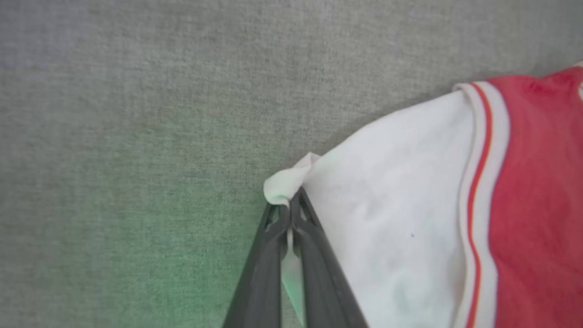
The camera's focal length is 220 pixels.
depth of the spot at pixel (288, 47)

9.3 centimetres

Estimate how far from the lens the spot at pixel (357, 236) is.

9.9 centimetres

distance camera the spot at pixel (132, 130)

8.4 centimetres

Please tell me the depth of the spot at pixel (309, 124) as seen from the camera.

9.7 centimetres

How far into the scene is the spot at pixel (235, 263), counting from the camera?

9.6 centimetres

I'd like to know the distance between the spot at pixel (309, 124) and the spot at pixel (132, 130).

7.0 centimetres

depth of the spot at pixel (198, 258)

9.4 centimetres

